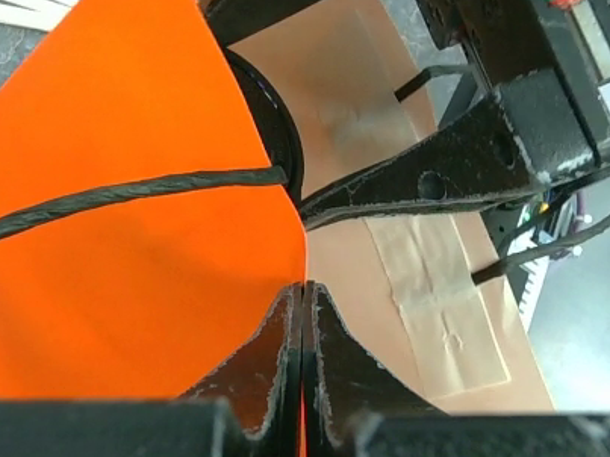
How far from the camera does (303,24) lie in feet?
0.801

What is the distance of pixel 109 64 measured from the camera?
0.167 m

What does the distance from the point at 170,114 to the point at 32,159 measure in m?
0.065

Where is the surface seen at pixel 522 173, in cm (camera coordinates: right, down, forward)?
(4.2, -1.1, 11.4)

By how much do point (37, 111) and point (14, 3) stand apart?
31.3 cm

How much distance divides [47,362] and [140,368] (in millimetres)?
50

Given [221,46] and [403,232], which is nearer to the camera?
[221,46]

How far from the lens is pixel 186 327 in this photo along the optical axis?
171 mm

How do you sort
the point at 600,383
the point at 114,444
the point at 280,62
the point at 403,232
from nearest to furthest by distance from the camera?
the point at 114,444 → the point at 280,62 → the point at 403,232 → the point at 600,383

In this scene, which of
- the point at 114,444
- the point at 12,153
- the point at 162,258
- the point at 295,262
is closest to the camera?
the point at 114,444

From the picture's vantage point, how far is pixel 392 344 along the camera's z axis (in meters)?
0.263

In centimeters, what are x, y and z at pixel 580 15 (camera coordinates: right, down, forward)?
(5.2, -4.0, 11.1)

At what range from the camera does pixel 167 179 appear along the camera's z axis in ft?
0.525

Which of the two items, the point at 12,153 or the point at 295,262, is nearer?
the point at 295,262

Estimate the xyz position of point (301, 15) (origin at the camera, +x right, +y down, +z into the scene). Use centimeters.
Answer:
(-0.1, -8.7, 24.3)

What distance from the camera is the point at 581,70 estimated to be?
0.108 metres

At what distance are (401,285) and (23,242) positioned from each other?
154 mm

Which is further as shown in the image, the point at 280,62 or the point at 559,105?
the point at 280,62

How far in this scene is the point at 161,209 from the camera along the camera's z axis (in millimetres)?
169

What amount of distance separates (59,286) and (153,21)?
0.319 feet

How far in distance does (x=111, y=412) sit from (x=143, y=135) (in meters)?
0.141

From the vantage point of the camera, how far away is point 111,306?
187 millimetres

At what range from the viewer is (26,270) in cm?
21.1
